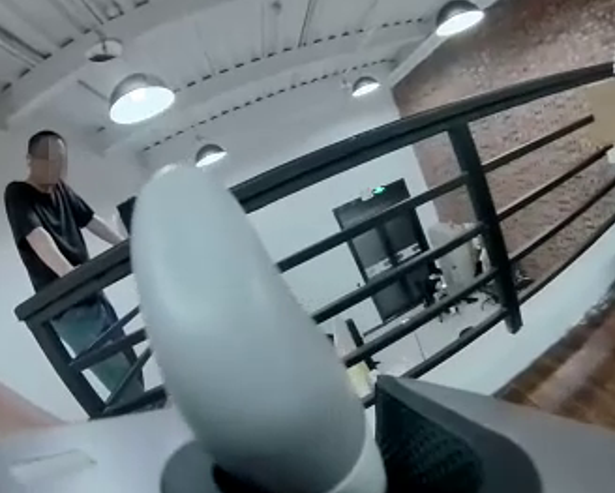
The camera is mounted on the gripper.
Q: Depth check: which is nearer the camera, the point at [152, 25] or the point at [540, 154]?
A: the point at [152, 25]
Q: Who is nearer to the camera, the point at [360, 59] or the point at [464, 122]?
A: the point at [464, 122]
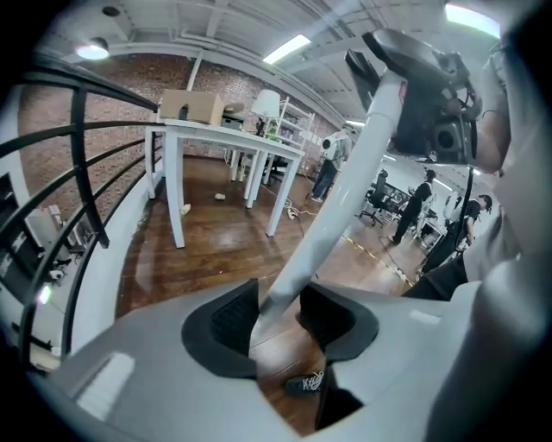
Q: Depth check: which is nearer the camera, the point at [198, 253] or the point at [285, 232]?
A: the point at [198, 253]
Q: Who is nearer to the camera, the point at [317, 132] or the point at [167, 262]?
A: the point at [167, 262]
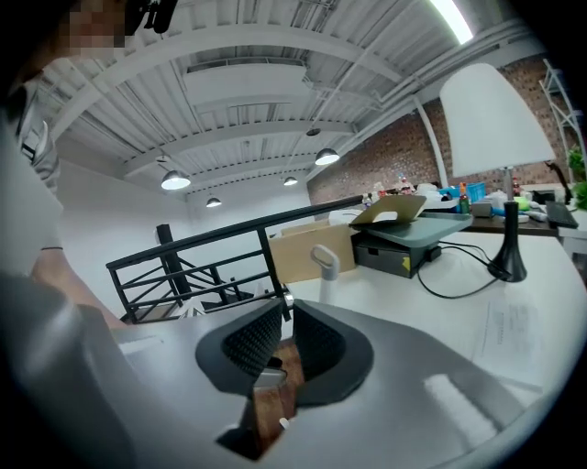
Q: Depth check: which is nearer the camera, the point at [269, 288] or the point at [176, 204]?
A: the point at [176, 204]
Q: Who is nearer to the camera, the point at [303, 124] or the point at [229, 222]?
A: the point at [303, 124]
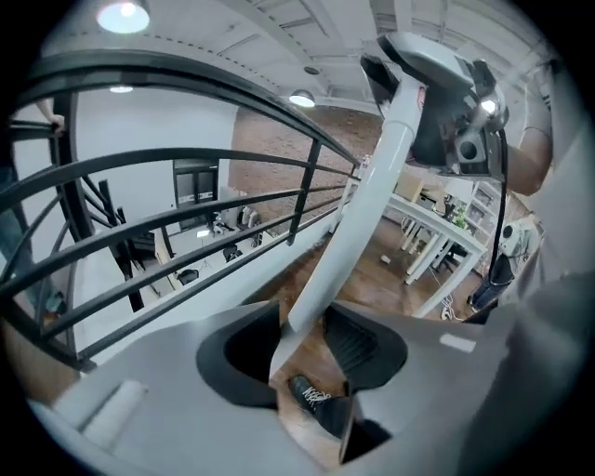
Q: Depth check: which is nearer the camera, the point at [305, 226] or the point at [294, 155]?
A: the point at [305, 226]
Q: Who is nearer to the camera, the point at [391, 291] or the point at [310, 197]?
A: the point at [391, 291]
